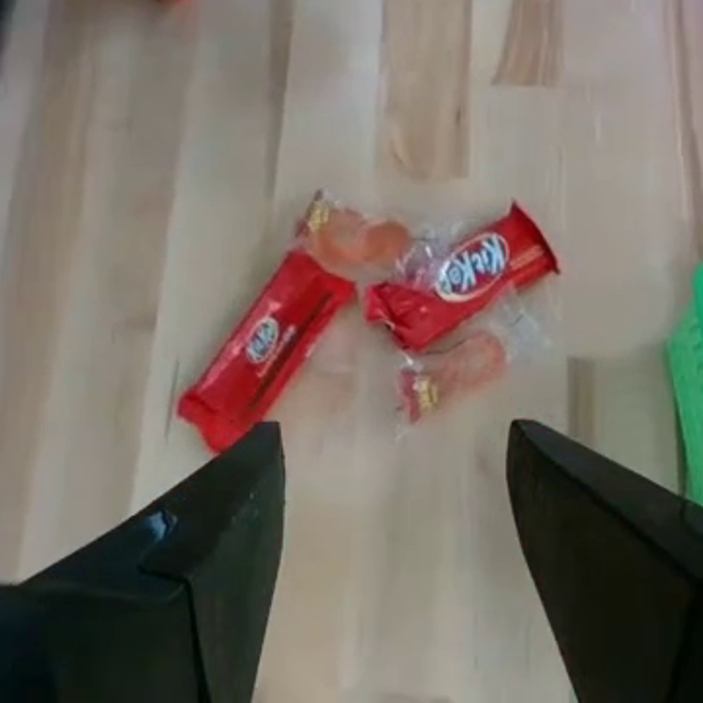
Is the width of the red candy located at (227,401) under 1 centimeter? Return a boolean.
Answer: False
Toward which side of the image, left or right, must the red candy move to be horizontally centred?
Answer: Right
